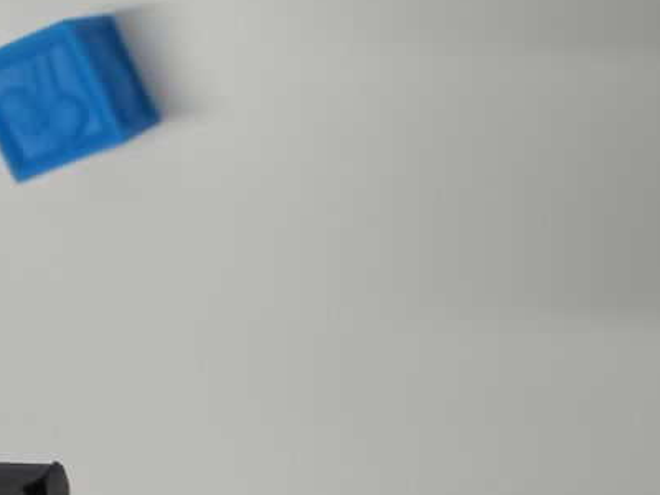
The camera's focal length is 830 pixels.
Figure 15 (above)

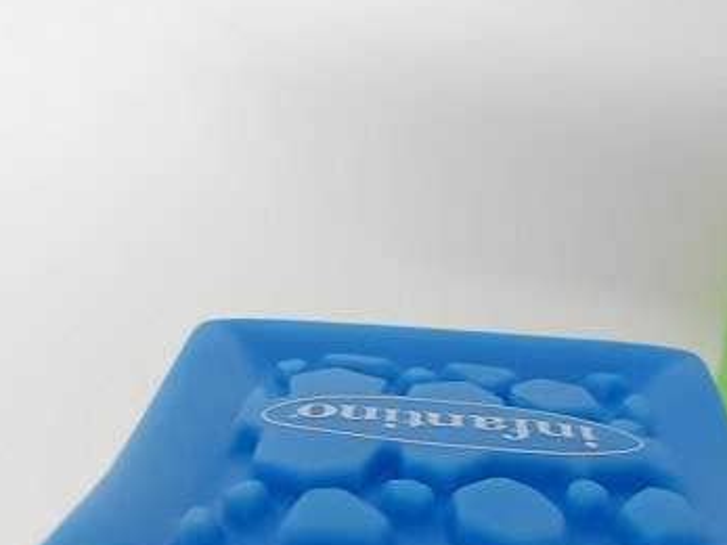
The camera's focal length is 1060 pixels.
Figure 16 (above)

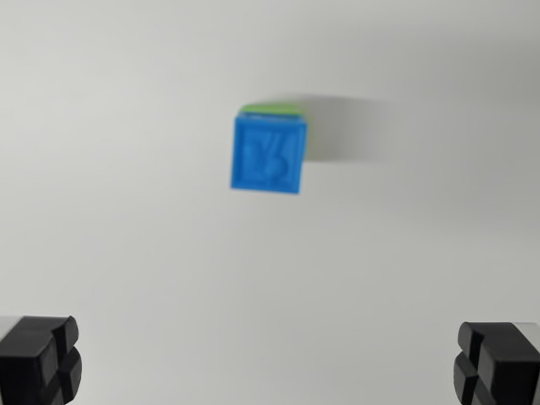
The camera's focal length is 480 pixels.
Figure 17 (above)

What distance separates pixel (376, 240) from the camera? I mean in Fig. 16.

Roughly 25.8 centimeters.

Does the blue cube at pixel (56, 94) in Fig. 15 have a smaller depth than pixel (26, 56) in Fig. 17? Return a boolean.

True

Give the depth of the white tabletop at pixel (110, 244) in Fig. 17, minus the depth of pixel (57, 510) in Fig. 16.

20.3 centimeters.

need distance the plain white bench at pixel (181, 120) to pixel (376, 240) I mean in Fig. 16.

Roughly 5.3 centimeters.

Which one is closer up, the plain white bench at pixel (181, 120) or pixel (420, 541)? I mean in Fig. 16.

Pixel (420, 541).

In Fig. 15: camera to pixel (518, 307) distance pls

Roughly 42.9 centimeters.

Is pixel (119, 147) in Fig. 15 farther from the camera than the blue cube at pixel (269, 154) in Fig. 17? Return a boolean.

True

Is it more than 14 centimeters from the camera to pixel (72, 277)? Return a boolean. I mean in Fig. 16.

True

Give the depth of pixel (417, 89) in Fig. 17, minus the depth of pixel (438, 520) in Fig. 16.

35.9 centimeters.

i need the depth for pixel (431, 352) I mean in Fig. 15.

Roughly 44.3 centimeters.

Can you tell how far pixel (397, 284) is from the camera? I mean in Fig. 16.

Roughly 26.0 centimeters.

